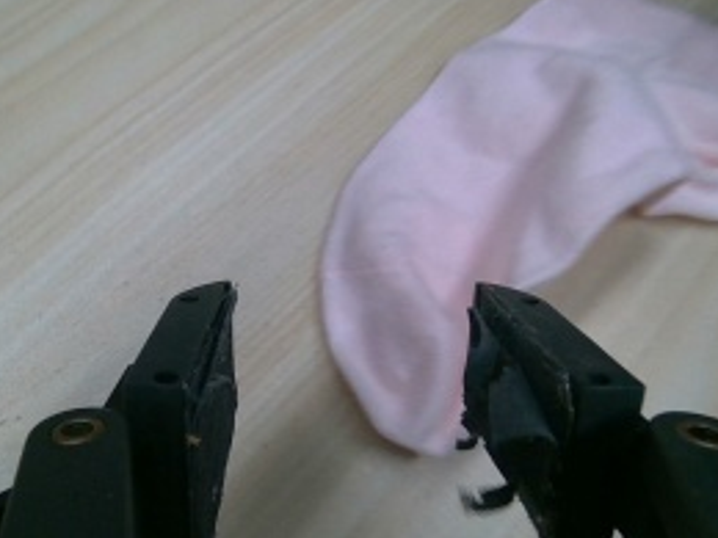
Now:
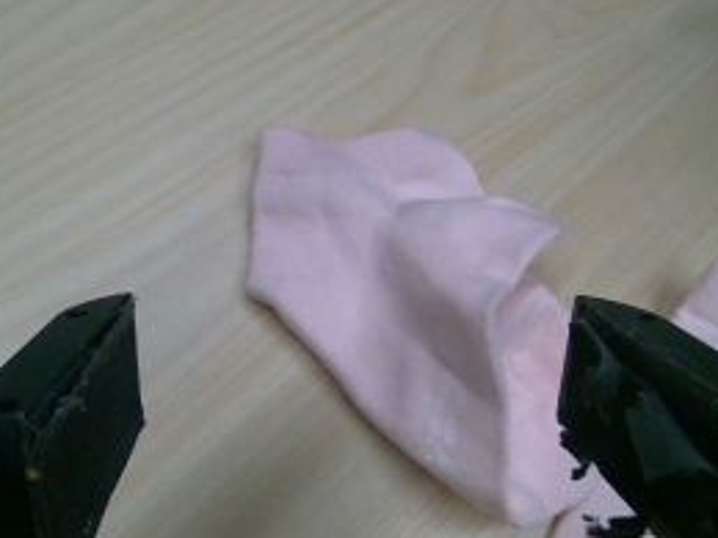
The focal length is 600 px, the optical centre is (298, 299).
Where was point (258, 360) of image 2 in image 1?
[103, 189]
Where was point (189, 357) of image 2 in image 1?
[27, 191]
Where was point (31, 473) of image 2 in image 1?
on the gripper
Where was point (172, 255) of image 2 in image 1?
[10, 94]
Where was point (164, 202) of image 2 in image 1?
[2, 44]
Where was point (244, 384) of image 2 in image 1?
[87, 214]
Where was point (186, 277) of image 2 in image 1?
[25, 114]
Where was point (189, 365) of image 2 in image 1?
[27, 199]
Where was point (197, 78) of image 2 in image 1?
out of view
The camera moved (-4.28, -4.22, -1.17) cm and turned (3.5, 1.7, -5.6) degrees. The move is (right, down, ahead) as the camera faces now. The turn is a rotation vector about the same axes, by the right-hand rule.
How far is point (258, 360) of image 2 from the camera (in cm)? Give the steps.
In image 1: (103, 189)
Lens distortion: small
With the camera's turn undone = (103, 189) rotated by (-3.5, -1.7, 5.6) degrees = (95, 206)
Shift in x = 95 - 258 = -163 px
Pixels from centre = 95 - 298 = -203 px
Depth = (focal length * move right - pixels from centre * move ahead) / shift = (600 * (-4.28) - (-203) * (-1.17)) / (-163) = (-2568 - 237.51) / (-163) = -2805.51 / (-163) = 17.2 cm
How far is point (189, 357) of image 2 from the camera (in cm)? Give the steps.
In image 1: (27, 191)
Lens distortion: small
With the camera's turn undone = (27, 191) rotated by (-3.5, -1.7, 5.6) degrees = (18, 200)
Shift in x = 18 - 189 = -171 px
Pixels from centre = 18 - 298 = -280 px
Depth = (focal length * move right - pixels from centre * move ahead) / shift = (600 * (-4.28) - (-280) * (-1.17)) / (-171) = (-2568 - 327.6) / (-171) = -2895.6 / (-171) = 16.9 cm
